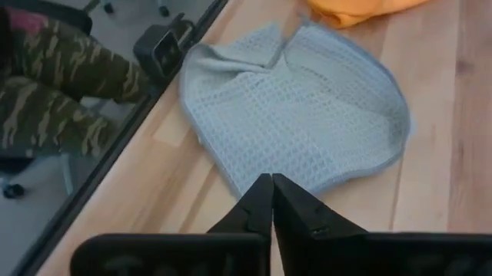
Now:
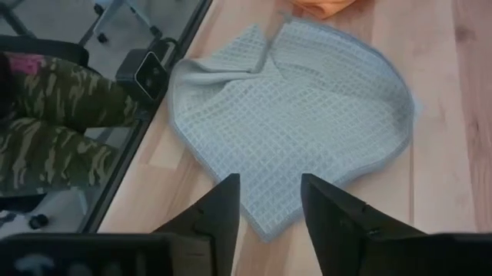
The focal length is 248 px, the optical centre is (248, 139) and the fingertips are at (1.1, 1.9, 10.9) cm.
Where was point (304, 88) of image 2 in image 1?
[311, 90]
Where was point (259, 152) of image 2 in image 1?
[262, 142]
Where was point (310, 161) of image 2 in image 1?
[309, 158]
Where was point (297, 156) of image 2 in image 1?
[297, 151]
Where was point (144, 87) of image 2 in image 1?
[159, 62]
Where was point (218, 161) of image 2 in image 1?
[222, 145]
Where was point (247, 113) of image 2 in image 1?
[255, 104]
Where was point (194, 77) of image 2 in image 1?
[208, 62]
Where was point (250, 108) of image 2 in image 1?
[259, 100]
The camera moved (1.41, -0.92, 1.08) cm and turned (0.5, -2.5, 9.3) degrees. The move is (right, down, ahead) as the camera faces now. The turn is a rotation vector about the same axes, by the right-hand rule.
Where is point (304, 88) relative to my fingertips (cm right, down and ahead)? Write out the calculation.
In image 1: (311, 90)
Lens distortion: small, but there's too little parallax to triangulate reliably
Estimated depth ~ 25.6 cm
Right of the camera = (x - centre x) * depth / focal length = (304 - 248) * 25.6 / 248 = 5.8 cm
Down from the camera = (y - centre y) * depth / focal length = (88 - 139) * 25.6 / 248 = -5.3 cm
Offset = (right, down, depth) - fingertips = (5.8, -5.3, 25.6) - (1.1, 1.9, 10.9) = (4.7, -7.2, 14.7) cm
Between the fingers? no
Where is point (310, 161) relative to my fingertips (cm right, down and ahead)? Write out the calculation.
In image 1: (309, 158)
Lens distortion: small
Corrected for the turn = (309, 158) rotated by (-0.5, 2.5, -9.3) degrees = (323, 149)
Parallax in x = 323 - 310 = 13 px
Pixels from centre = 323 - 248 = 75 px
Depth = (focal length * move right - pixels from centre * move ahead) / parallax = (248 * 1.41 - 75 * 1.08) / 13 = (349.68 - 81) / 13 = 268.68 / 13 = 20.7 cm
Right of the camera = (x - centre x) * depth / focal length = (310 - 248) * 20.7 / 248 = 5.2 cm
Down from the camera = (y - centre y) * depth / focal length = (161 - 139) * 20.7 / 248 = 1.8 cm
Offset = (right, down, depth) - fingertips = (5.2, 1.8, 20.7) - (1.1, 1.9, 10.9) = (4.1, -0.1, 9.8) cm
Between the fingers? no
